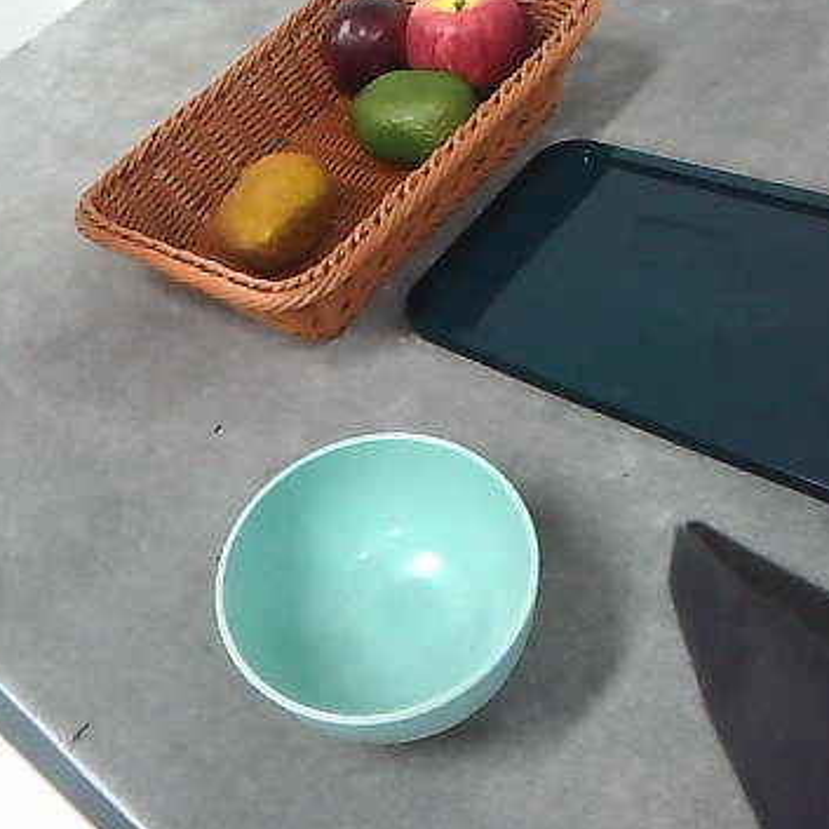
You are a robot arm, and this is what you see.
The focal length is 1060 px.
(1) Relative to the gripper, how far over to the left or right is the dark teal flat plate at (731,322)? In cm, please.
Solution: Right by 20.4 centimeters
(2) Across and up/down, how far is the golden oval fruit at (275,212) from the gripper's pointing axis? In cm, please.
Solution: Left by 0.3 centimeters, down by 8.5 centimeters
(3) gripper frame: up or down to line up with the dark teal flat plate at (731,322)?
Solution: Down
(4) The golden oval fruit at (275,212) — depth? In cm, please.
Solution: Approx. 56.1 centimeters
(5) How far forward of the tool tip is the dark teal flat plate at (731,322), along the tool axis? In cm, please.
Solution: Approx. 34.3 centimeters
